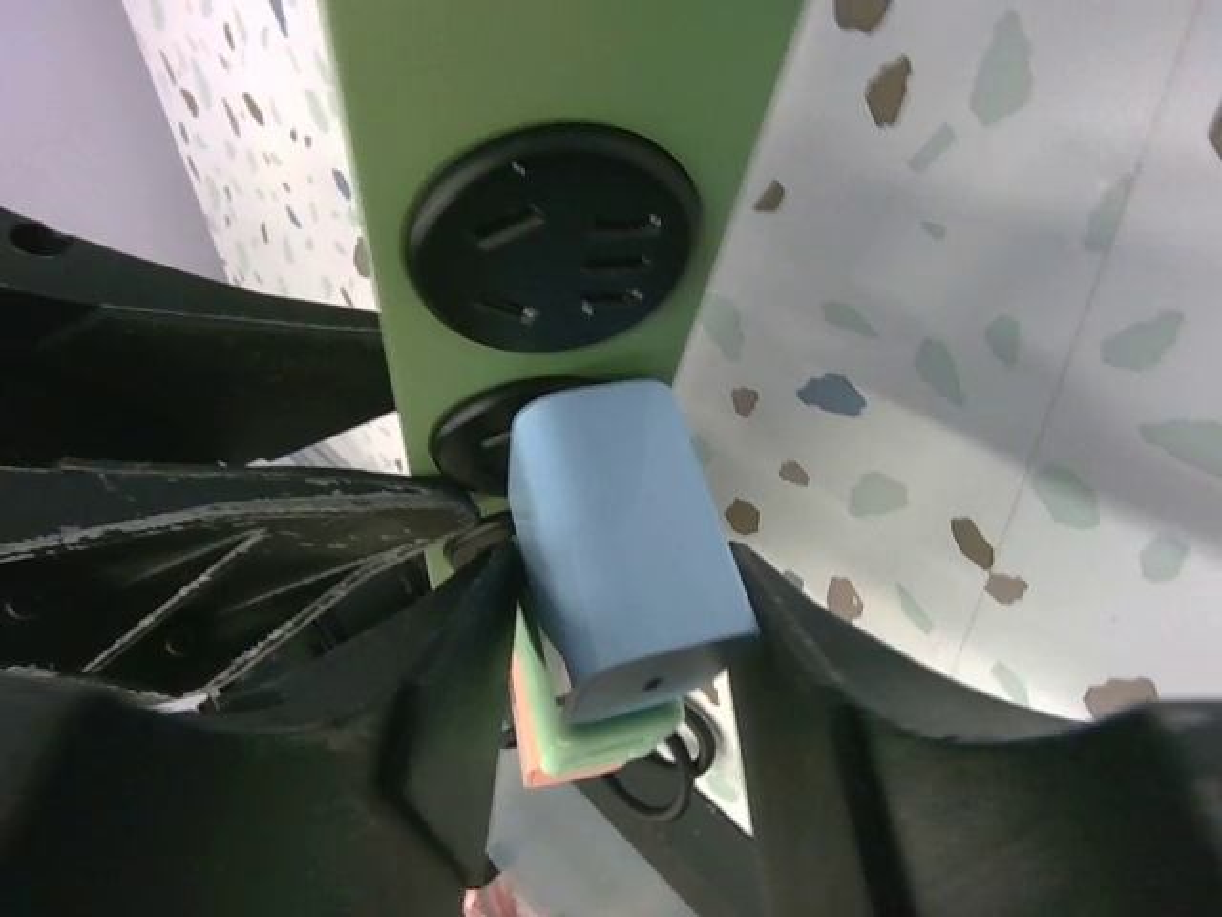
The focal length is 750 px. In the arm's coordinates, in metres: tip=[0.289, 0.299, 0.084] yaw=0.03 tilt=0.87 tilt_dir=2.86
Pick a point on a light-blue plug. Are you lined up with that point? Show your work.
Light-blue plug: pixel (642, 610)
Where the gripper would land, going straight down: (840, 425)
Gap right in the picture ≈ 0.032 m (as if seen from straight overhead; perspective puts the point's pixel left of the landing spot)
Gap up in the picture ≈ 0.028 m (as if seen from straight overhead; perspective puts the point's pixel below the landing spot)
Picture right, in the arm's axes = (cos(yaw), sin(yaw)) = (cos(0.03), sin(0.03)) = (1.000, 0.030)
Picture up, in the arm's axes = (-sin(yaw), cos(yaw)) = (-0.030, 1.000)
Move = gap right · picture right + gap up · picture up = 0.032 · (1.000, 0.030) + 0.028 · (-0.030, 1.000) = (0.031, 0.029) m
Goal = tip + move = (0.289, 0.299) + (0.031, 0.029) = (0.320, 0.328) m
Length of the move = √(0.031² + 0.029²) = 0.042 m
Lined up (within 0.02 m)? 0.042 ≥ 0.02, so no
